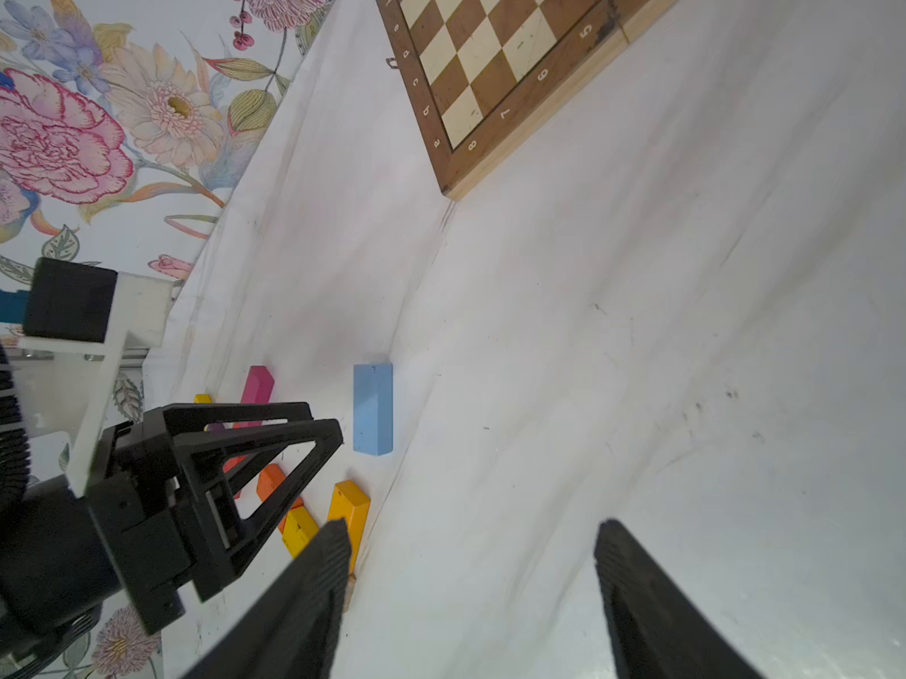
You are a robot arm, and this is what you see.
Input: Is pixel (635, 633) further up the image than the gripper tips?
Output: no
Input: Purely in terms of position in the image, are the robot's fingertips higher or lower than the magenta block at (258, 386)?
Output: lower
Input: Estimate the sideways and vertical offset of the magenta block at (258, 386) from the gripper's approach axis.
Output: 21.6 cm to the left; 13.4 cm down
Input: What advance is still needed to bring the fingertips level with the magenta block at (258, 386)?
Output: 25.8 cm
